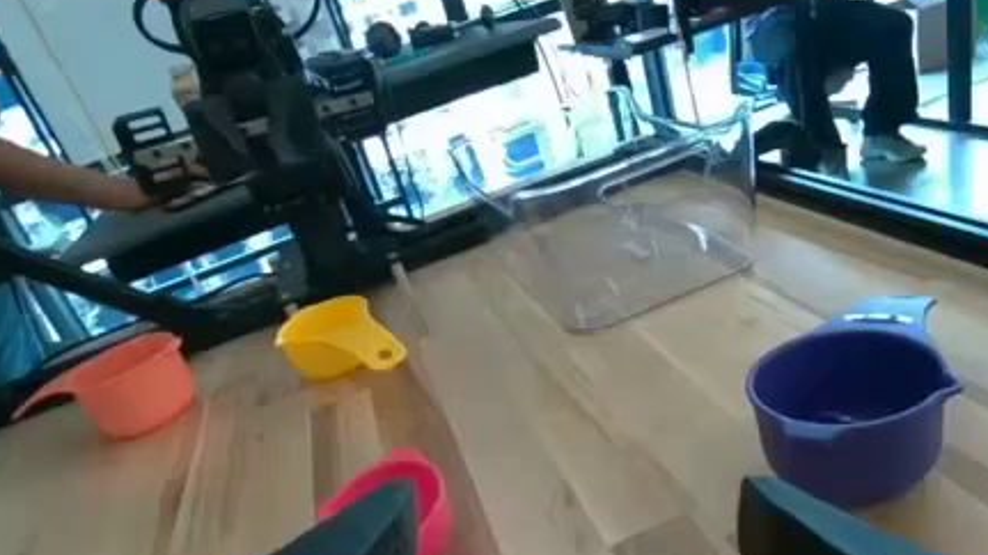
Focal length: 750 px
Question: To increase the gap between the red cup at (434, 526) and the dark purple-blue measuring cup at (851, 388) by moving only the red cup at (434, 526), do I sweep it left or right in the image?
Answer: Left

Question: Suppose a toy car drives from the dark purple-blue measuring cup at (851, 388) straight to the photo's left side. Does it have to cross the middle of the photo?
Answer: Yes

